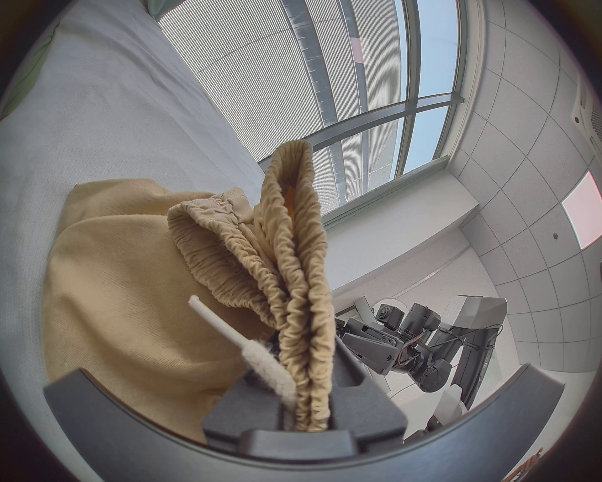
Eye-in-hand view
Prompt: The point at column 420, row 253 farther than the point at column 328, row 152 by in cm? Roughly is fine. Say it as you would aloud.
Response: Ninety-one centimetres

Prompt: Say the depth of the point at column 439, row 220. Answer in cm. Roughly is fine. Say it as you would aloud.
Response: One hundred seventy-three centimetres

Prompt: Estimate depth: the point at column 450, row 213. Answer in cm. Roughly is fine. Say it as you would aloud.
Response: One hundred seventy centimetres

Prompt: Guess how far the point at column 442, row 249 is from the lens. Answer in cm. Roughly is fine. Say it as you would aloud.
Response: Two hundred nineteen centimetres

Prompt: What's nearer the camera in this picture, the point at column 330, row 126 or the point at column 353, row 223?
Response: The point at column 330, row 126

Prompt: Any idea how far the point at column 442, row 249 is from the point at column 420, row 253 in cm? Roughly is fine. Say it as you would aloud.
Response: Forty-three centimetres

